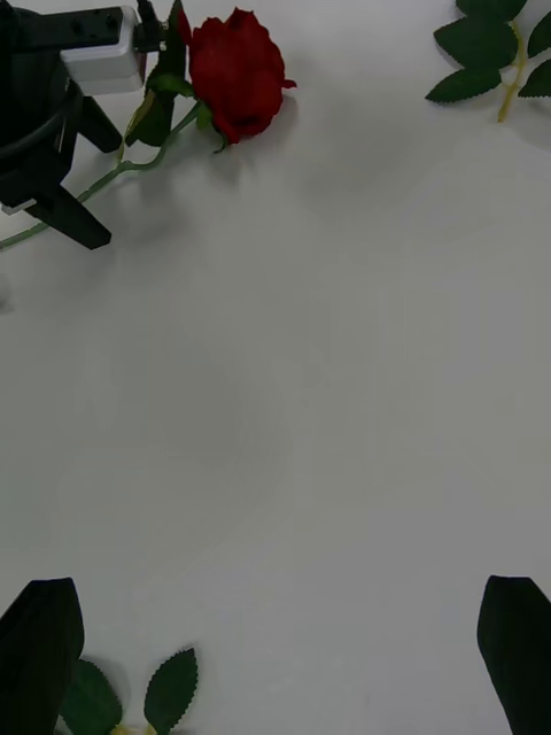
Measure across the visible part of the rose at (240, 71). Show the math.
Actual size: about 6.5 cm
Edges: (198, 97), (278, 49)
Apparent size = sqrt((278 - 198)^2 + (97 - 49)^2) = 93 px
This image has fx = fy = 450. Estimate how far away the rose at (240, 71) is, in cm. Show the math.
Distance from the camera = focal length * actual size / apparent size = 450 * 6.5 / 93 = 31.5 cm
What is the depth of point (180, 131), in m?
0.366
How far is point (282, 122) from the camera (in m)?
0.339
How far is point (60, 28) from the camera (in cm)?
25.2
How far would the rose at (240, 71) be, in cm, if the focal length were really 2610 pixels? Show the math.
Distance from the camera = focal length * actual size / apparent size = 2610 * 6.5 / 93 = 182.4 cm
